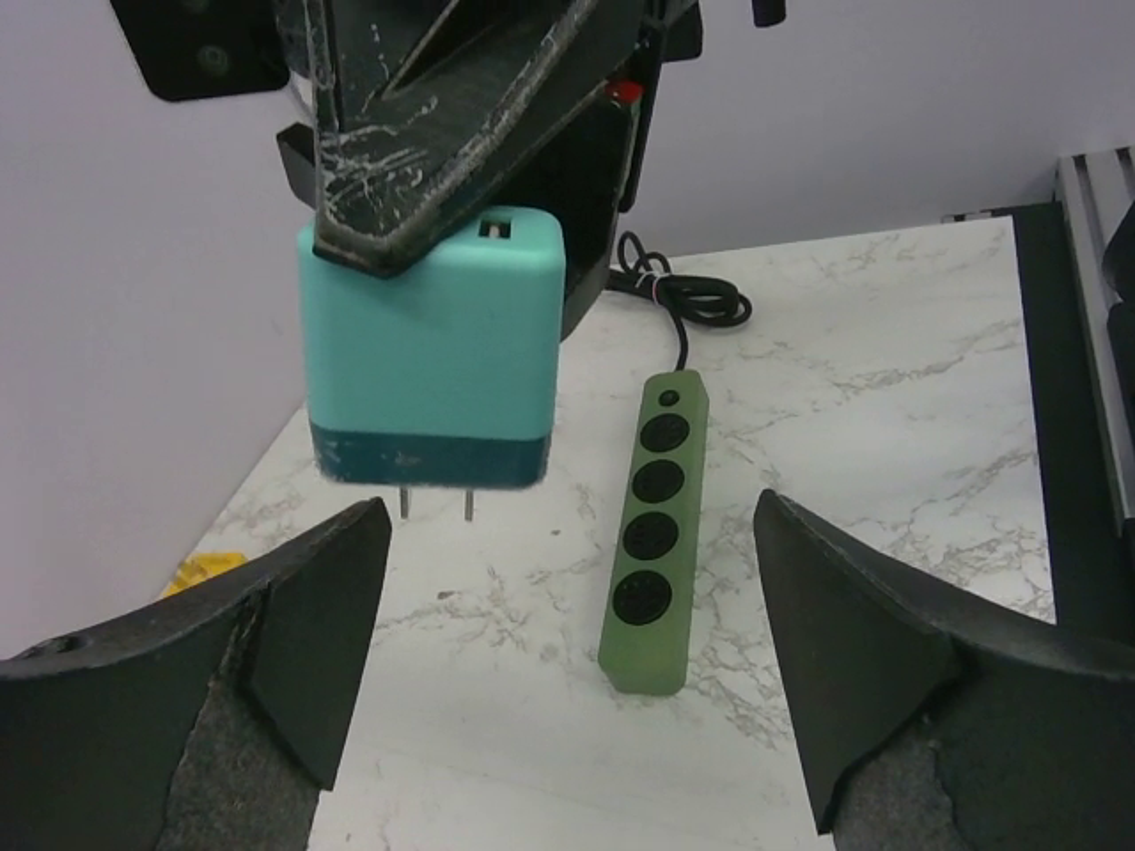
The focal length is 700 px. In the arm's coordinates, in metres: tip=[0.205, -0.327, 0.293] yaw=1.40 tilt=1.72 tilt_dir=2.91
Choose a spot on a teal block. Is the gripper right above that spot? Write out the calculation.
Teal block: at (435, 346)
Going straight down, the gripper lands at: (570, 514)
Error right in the image ~ 0.002 m
Error up in the image ~ -0.013 m, after correcting for the viewing angle (in raw pixels, the point is above the landing spot)
Image right, in the arm's axes = (cos(yaw), sin(yaw)) = (cos(1.40), sin(1.40)) = (0.170, 0.985)
Image up, in the arm's axes = (-sin(yaw), cos(yaw)) = (-0.985, 0.170)
Move = error right * image right + error up * image up = 0.002 * (0.170, 0.985) + (-0.013) * (-0.985, 0.170) = (0.013, 0.000) m
New position = tip + move = (0.205, -0.327) + (0.013, 0.000) = (0.218, -0.327) m
Distance to move = sqrt(0.013**2 + 0.000**2) = 0.013 m
Lined up (within 0.02 m)? 0.013 < 0.02, so yes
